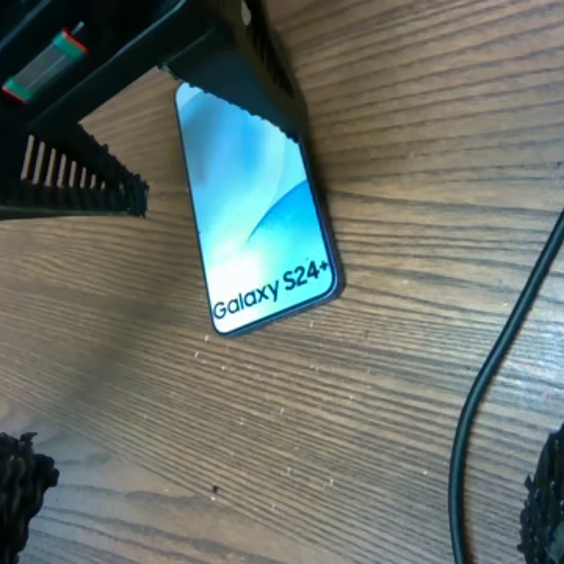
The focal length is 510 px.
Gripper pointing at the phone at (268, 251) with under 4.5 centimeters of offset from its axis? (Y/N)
Y
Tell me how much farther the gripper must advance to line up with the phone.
about 16.0 centimeters
